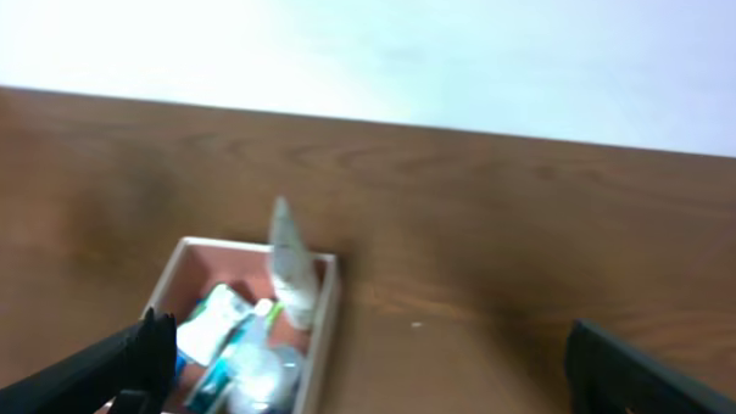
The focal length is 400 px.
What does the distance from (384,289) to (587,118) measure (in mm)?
442

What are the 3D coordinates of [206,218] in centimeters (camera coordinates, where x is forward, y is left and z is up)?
(61.0, 24.9, -1.8)

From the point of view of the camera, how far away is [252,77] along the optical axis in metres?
0.710

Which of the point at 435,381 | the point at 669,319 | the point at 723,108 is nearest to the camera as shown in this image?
the point at 435,381

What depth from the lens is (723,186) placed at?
60.8 cm

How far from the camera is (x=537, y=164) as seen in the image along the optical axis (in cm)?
64.8

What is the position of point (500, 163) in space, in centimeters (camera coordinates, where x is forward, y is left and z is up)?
(65.4, -21.9, 7.2)

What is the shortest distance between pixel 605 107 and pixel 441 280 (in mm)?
392

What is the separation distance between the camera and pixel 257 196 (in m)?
0.633

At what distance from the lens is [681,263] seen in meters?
0.534

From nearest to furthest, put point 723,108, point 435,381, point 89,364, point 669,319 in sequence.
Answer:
1. point 89,364
2. point 435,381
3. point 669,319
4. point 723,108

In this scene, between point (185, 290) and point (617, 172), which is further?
point (617, 172)

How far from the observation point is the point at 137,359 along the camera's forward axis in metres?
0.081

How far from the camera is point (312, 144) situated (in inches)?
27.51

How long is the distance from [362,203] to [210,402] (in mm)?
331

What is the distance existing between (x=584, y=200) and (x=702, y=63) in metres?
0.241

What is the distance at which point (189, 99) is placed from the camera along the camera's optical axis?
30.78 inches

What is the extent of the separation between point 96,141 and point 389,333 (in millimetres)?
640

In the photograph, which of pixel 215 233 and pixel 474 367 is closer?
pixel 474 367

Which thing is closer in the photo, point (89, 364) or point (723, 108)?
point (89, 364)

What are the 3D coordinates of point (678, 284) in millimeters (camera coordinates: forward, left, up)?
(517, -409, -102)

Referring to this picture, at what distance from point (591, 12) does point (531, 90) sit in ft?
0.438

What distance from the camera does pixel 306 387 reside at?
1.261 ft
